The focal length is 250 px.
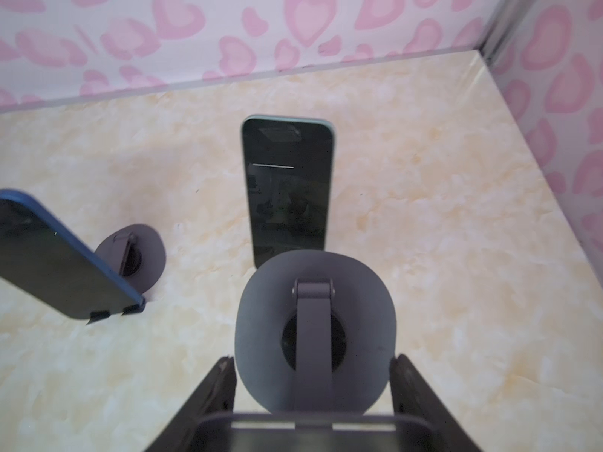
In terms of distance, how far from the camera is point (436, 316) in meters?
0.261

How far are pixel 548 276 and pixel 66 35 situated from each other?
2.136 feet

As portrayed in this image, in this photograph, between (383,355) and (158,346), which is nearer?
(383,355)

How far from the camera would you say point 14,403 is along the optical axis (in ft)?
0.843

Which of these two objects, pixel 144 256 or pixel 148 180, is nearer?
pixel 144 256

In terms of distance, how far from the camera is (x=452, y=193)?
0.309 metres

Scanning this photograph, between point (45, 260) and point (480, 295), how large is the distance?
15.60 inches

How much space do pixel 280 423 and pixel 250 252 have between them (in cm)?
23.3

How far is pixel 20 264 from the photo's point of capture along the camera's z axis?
0.201 metres

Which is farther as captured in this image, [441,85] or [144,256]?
[441,85]

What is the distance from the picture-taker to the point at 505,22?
364 millimetres

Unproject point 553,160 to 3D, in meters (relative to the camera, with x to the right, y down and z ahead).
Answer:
(0.360, -0.088, 0.350)

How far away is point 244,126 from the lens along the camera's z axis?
18.5 cm

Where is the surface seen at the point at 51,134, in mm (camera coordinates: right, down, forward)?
(-356, -123, 374)

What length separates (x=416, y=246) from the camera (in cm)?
28.8

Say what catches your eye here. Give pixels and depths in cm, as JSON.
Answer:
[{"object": "empty grey phone stand", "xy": [263, 321], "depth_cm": 12.8}]

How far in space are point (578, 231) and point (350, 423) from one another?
1.462 feet

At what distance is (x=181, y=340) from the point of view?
0.878ft
